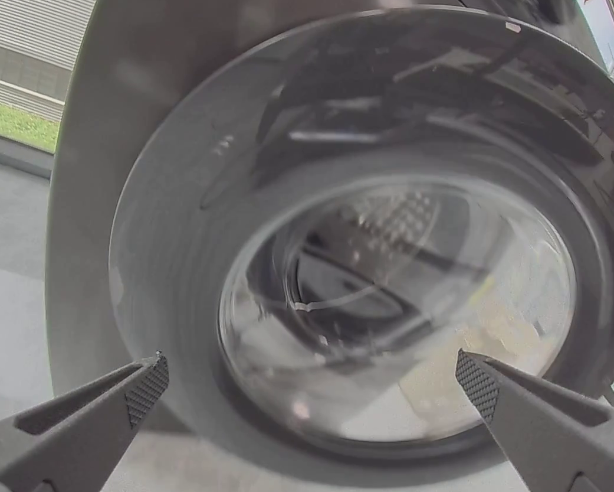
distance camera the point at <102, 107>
162 mm.
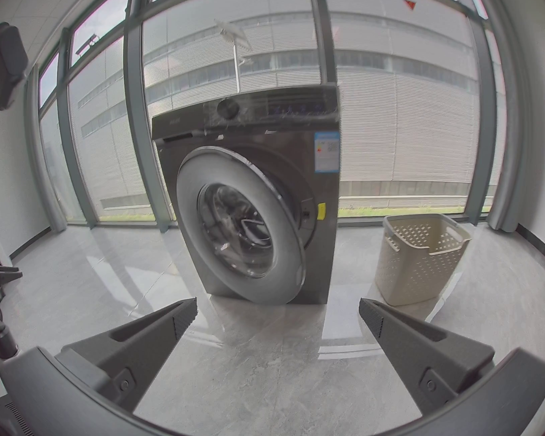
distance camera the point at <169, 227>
1557 mm.
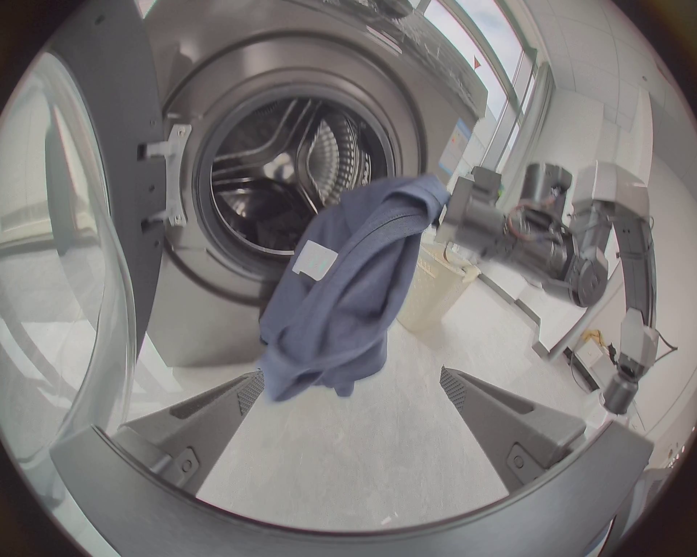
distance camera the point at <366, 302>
158 mm.
